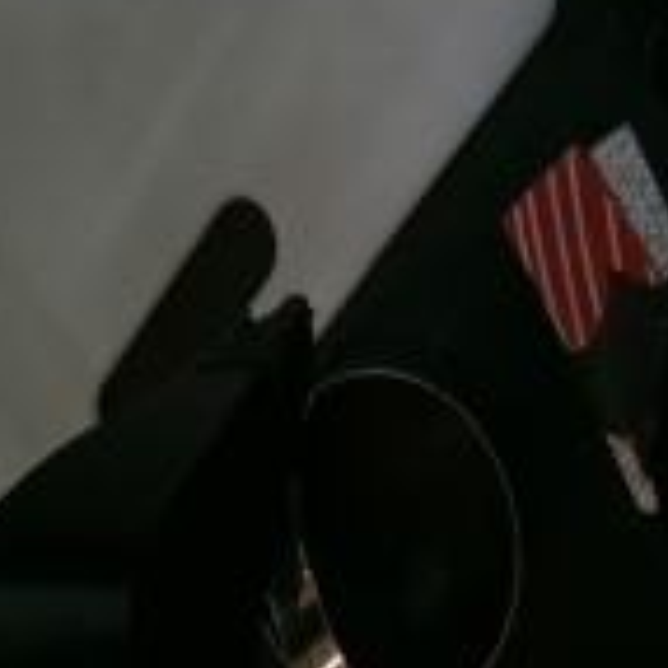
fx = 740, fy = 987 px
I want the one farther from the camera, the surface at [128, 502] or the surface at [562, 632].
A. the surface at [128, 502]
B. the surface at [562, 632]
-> B
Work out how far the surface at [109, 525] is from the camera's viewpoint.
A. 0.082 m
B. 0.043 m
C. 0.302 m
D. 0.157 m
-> A
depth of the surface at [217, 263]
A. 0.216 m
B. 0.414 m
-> A
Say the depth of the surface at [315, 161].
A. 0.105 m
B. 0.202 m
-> B
